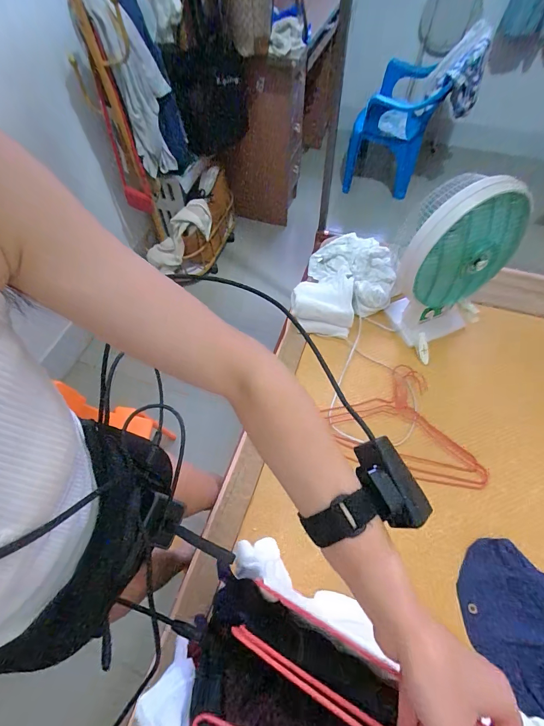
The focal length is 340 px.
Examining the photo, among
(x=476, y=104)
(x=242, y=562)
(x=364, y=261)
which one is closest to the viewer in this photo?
(x=242, y=562)

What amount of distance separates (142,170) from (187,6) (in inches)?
20.27

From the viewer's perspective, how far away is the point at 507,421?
2.752 feet

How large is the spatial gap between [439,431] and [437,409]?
54mm

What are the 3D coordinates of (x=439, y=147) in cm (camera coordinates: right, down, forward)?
(105.0, -134.4, 213.3)

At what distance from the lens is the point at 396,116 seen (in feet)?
6.09

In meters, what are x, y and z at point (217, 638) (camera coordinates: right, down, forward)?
(-0.070, 0.356, 0.440)

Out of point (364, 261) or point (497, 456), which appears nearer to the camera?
point (497, 456)

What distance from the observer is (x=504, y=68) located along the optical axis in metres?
1.83

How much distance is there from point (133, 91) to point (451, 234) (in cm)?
100.1

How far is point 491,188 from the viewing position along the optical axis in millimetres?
655

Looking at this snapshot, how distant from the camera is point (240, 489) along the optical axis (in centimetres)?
73.7

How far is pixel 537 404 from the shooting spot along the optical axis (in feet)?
2.80

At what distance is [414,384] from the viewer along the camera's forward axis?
86.6cm

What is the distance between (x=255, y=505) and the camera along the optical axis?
713mm

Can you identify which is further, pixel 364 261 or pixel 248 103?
pixel 248 103

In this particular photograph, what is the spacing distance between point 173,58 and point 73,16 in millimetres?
351

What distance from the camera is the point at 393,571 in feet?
0.76

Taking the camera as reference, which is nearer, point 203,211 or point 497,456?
point 497,456

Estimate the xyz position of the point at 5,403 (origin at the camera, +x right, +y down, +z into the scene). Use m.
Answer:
(-0.144, 0.022, 0.184)

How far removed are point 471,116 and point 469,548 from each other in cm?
222.9

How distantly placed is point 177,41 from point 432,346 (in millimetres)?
1234

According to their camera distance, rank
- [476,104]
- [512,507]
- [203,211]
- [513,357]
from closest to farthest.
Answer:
[512,507] < [513,357] < [203,211] < [476,104]
